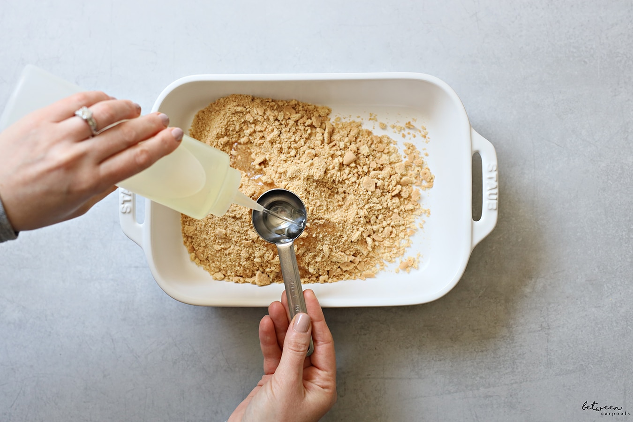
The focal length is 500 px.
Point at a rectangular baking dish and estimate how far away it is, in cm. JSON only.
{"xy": [344, 103], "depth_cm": 46.9}
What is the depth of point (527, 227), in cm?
47.5
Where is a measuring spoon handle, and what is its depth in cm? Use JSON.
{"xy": [292, 282], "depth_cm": 41.9}
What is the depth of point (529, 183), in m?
0.48
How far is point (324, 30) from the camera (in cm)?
48.1
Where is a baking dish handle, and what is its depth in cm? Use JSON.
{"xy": [486, 187], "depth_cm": 42.8}
